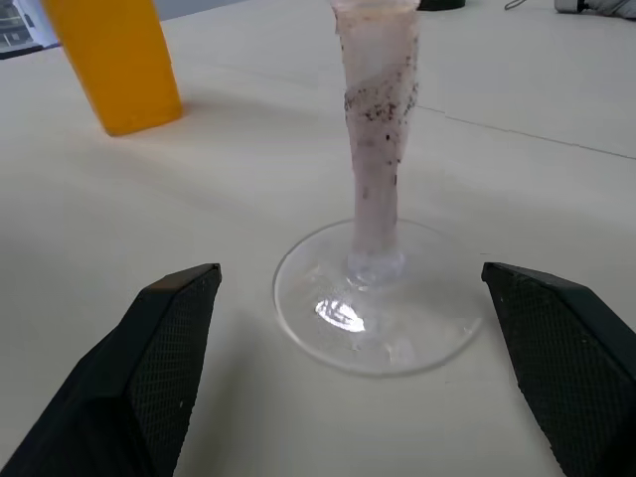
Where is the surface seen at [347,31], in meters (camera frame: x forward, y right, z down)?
(0.078, 0.007, -0.042)

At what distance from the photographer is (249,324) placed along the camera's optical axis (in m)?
0.123

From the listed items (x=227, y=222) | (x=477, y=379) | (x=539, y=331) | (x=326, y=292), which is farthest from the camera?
(x=227, y=222)

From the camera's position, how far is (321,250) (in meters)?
0.146

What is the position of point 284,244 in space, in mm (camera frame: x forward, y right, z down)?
(152, -11, 2)

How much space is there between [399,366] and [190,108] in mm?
265

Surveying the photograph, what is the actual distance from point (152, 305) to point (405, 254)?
9.2cm

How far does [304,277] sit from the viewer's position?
13.6 centimetres

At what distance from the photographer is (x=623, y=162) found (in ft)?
0.592

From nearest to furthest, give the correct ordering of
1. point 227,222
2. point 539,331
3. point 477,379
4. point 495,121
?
point 539,331, point 477,379, point 227,222, point 495,121

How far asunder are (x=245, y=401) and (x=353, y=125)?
7.5 cm

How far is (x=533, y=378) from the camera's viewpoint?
80 millimetres

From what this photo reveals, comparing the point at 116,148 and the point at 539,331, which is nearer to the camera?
the point at 539,331

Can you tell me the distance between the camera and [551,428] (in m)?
0.074

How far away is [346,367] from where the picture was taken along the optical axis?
10.9 centimetres

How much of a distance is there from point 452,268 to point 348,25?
3.35 inches

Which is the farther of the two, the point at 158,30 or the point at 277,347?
the point at 158,30

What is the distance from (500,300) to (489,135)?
0.146 m

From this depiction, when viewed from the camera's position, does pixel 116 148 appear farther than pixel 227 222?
Yes

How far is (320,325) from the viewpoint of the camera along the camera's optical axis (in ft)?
0.394

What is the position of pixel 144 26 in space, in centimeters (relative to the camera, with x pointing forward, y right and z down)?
(23.6, -10.3, -13.0)

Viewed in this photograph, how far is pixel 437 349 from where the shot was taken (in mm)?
109

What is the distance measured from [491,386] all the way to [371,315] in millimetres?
38
